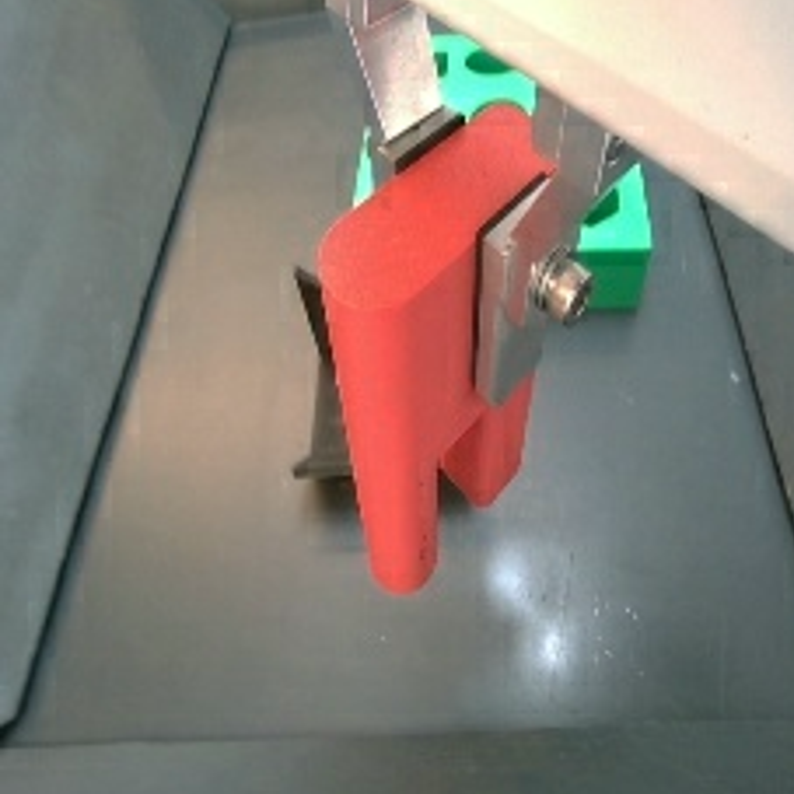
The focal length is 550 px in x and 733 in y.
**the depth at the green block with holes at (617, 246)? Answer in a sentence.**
The camera is 15.7 in from the green block with holes at (617, 246).

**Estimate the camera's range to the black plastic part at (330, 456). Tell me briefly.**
Approximately 15.1 in.

